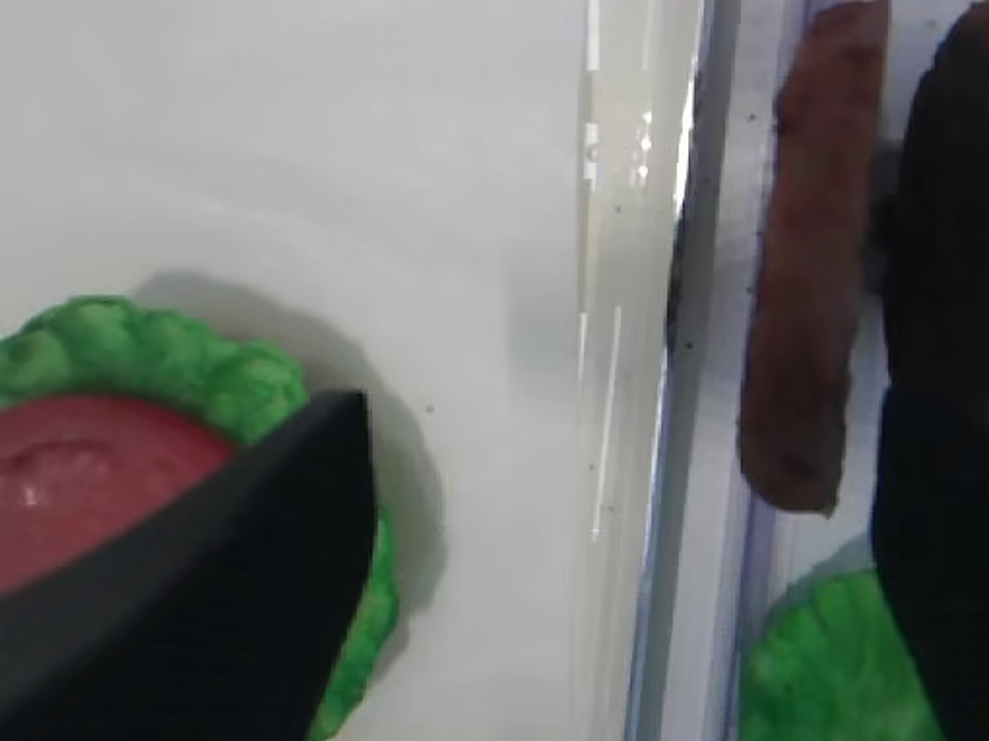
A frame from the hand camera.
the outer patty at [803, 324] longest dimension - 8 cm.
